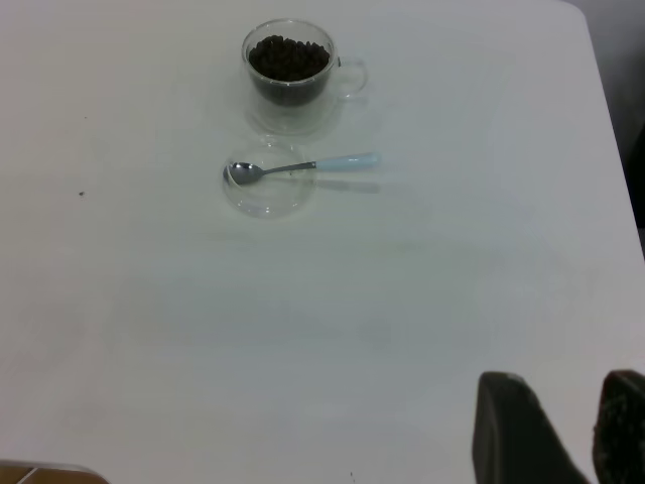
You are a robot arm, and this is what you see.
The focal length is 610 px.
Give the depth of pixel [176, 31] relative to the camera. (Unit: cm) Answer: 68.4
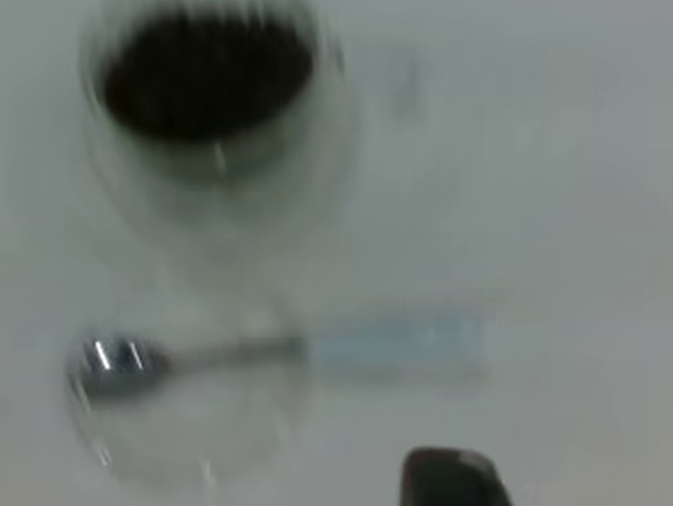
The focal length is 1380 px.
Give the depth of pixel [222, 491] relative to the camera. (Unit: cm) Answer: 48.2
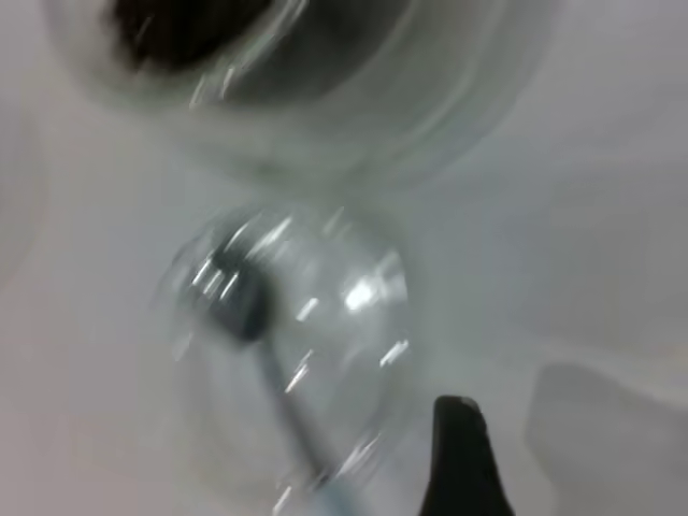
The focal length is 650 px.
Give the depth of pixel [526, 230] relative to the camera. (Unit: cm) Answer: 17.2
